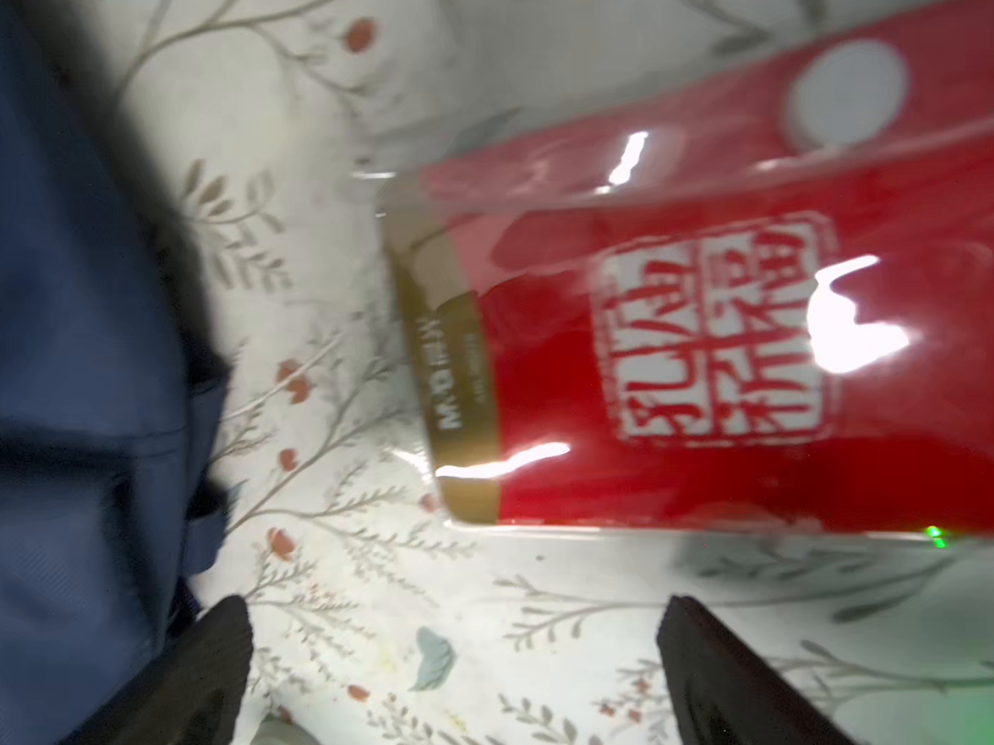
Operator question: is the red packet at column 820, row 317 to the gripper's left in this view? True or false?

false

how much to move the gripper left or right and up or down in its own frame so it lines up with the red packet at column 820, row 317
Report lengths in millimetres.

right: 58, up: 60

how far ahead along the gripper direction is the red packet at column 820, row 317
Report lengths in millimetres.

5

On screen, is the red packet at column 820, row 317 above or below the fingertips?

above

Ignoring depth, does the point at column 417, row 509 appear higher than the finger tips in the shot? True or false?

true

